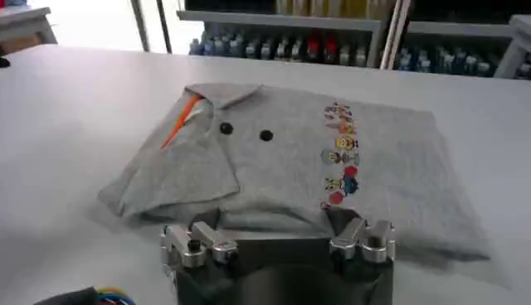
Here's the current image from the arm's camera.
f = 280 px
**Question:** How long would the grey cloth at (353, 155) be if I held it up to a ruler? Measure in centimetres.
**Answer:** approx. 31.3 centimetres

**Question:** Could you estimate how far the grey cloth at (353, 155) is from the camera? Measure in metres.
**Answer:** approx. 0.260 metres

